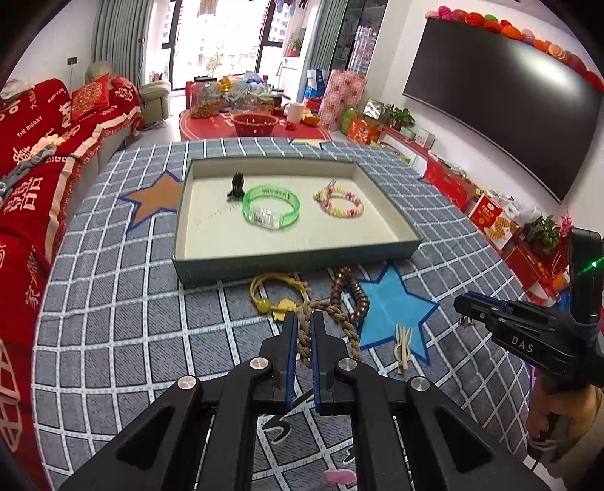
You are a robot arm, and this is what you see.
The spot at pixel 275,79 is at a depth of 142.4 inches.
In this image, the depth of the spot at pixel 415,219 is roughly 14.7 inches.
The straight-line distance between the spot at pixel 272,126 and the spot at pixel 434,302 is 30.5 inches.
The real-world distance between the spot at pixel 328,270 and the spot at pixel 415,219 is approximately 8.7 inches.
